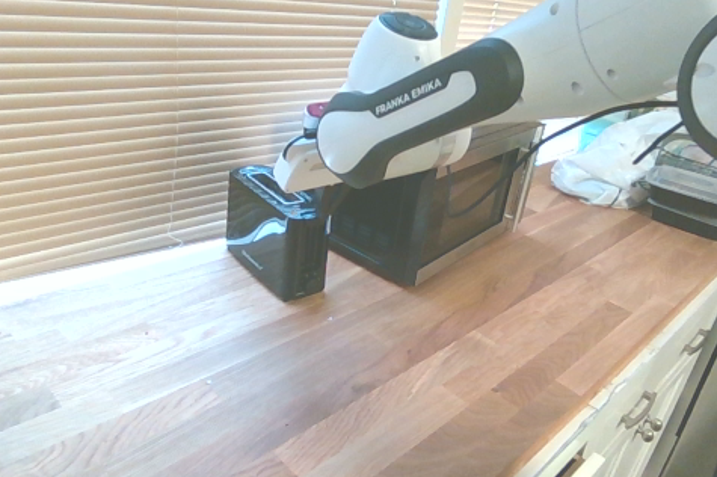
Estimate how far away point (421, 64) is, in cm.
64.6
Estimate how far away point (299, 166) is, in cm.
74.2
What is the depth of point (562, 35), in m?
0.455
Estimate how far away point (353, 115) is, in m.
0.582
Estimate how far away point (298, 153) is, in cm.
73.6
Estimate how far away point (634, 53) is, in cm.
42.3
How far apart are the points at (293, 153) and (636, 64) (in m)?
0.430
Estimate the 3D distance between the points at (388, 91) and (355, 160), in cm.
8.0
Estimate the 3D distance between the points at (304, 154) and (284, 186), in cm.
5.6
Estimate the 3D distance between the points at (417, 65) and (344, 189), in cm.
26.4
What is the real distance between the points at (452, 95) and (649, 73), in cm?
15.3
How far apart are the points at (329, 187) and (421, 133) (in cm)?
32.4
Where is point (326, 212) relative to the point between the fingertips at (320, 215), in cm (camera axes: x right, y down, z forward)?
1.2, -0.4, -2.2
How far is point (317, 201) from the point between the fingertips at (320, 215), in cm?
3.3
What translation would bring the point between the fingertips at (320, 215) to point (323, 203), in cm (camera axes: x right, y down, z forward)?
1.0, -1.7, -4.5
